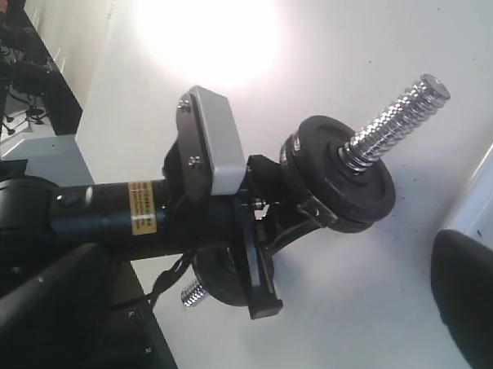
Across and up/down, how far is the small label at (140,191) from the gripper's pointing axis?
Left by 78 millimetres / down by 31 millimetres.

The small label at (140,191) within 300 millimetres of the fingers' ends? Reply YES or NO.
YES.

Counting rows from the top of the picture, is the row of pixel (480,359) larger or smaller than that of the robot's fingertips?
Larger.

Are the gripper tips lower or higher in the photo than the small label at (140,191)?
Lower.

